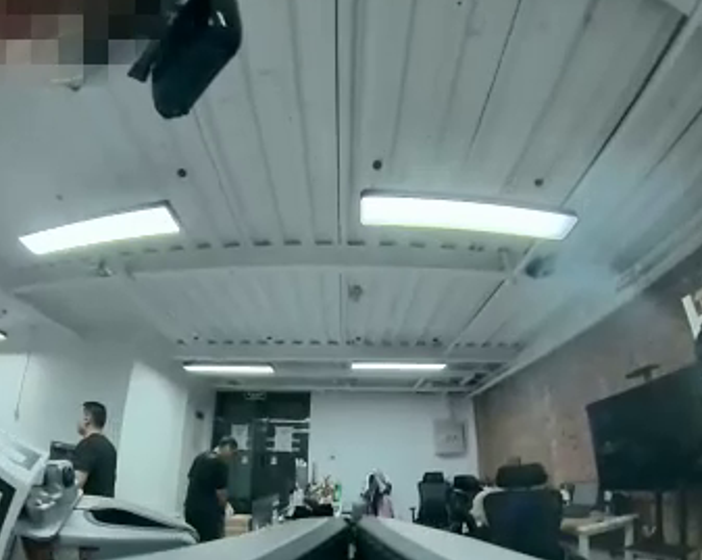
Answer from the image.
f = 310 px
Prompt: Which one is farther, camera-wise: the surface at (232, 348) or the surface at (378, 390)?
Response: surface at (378, 390)

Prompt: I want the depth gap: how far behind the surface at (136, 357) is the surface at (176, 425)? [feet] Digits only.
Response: 1.9

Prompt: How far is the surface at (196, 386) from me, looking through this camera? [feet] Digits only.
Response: 14.4

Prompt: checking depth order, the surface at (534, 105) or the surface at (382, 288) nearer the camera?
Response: surface at (534, 105)

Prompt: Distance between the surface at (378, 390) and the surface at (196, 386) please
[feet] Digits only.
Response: 9.3

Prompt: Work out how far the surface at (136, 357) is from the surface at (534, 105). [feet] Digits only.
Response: 13.7

